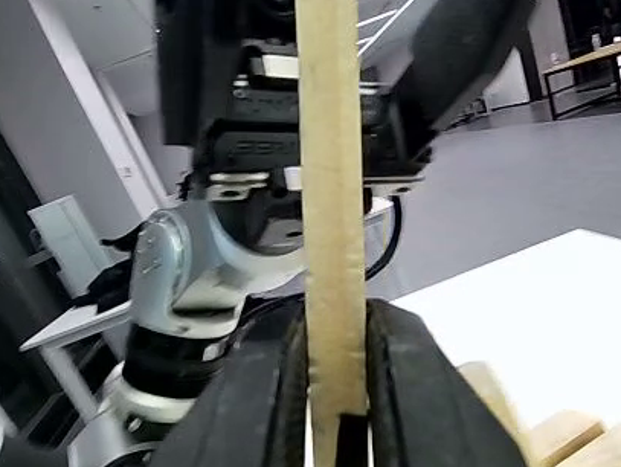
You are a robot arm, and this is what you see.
What distance is point 322,418 from the camera at?
=> approx. 8.7 centimetres
How far away from the viewer does point 293,379 sit?
=> approx. 7.6 centimetres
Would you say point 534,432 sits under 60 centimetres away from the camera?
=> yep
